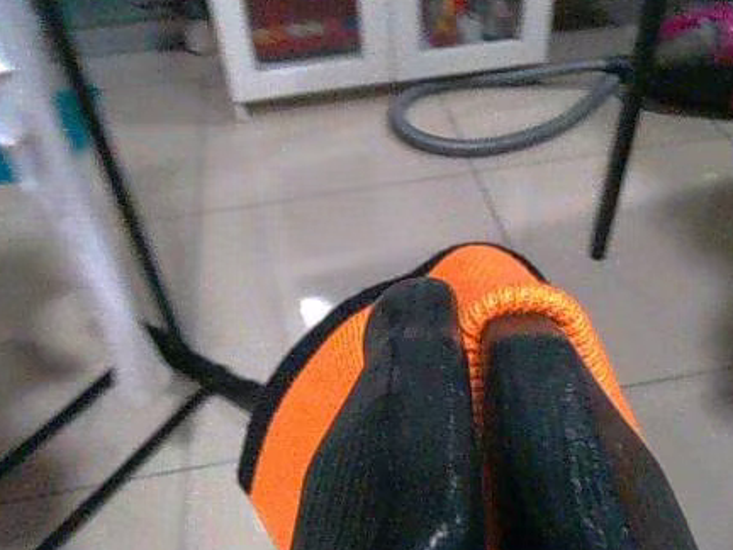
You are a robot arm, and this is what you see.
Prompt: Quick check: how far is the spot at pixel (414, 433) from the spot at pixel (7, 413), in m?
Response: 1.016 m

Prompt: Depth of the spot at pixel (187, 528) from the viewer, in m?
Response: 0.805 m

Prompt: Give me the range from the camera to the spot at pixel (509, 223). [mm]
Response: 1142 mm

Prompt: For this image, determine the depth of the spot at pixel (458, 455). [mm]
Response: 62 mm

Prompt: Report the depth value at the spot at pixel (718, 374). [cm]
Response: 91.5 cm

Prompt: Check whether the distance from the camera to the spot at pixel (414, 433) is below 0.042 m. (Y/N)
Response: N

